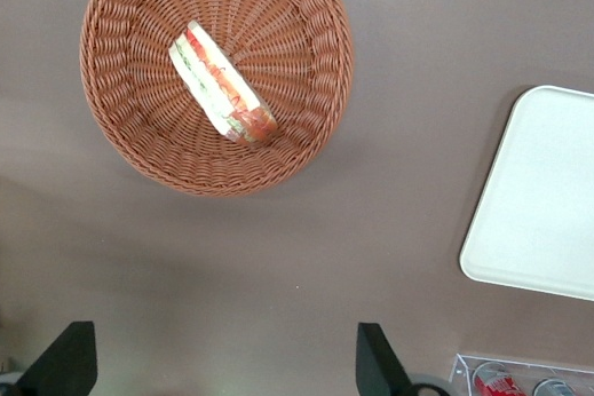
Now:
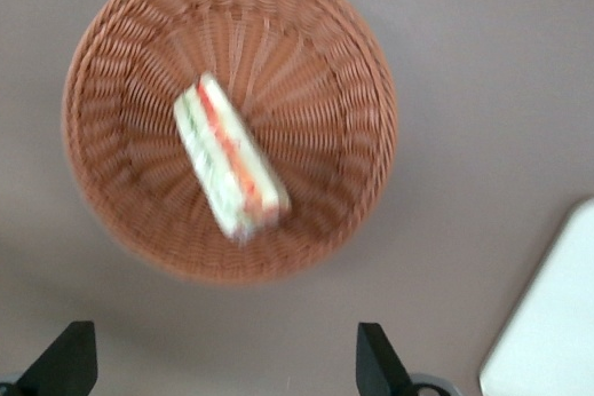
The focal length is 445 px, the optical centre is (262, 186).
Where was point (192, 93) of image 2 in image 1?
[182, 38]
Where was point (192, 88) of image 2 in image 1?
[182, 35]
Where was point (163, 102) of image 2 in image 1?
[159, 52]
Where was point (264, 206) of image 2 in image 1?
[250, 112]
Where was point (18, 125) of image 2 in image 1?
[43, 90]
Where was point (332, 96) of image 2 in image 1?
[297, 27]
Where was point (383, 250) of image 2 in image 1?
[361, 157]
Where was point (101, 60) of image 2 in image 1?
[105, 20]
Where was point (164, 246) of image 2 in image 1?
[176, 172]
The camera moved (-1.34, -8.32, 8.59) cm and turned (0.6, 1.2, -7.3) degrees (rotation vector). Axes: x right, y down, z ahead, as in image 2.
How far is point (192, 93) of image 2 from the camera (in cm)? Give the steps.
Match in image 1: (182, 38)
Lens distortion: small
Without the rotation = (182, 38) rotated by (-0.6, -1.2, 7.3) degrees = (192, 33)
Shift in y = 33 - 93 = -60 px
Pixels from centre = 33 - 186 = -153 px
Depth = (focal length × move down - pixels from centre × move ahead) / shift = (445 × (-8.32) - (-153) × 8.59) / (-60) = (-3702.4 - (-1314.27)) / (-60) = -2388.13 / (-60) = 39.8 cm
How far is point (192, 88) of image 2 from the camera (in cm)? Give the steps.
Match in image 1: (182, 35)
Lens distortion: small
Without the rotation = (182, 35) rotated by (-0.6, -1.2, 7.3) degrees = (192, 30)
Shift in y = 30 - 88 = -58 px
Pixels from centre = 30 - 186 = -156 px
Depth = (focal length × move down - pixels from centre × move ahead) / shift = (445 × (-8.32) - (-156) × 8.59) / (-58) = (-3702.4 - (-1340.04)) / (-58) = -2362.36 / (-58) = 40.7 cm
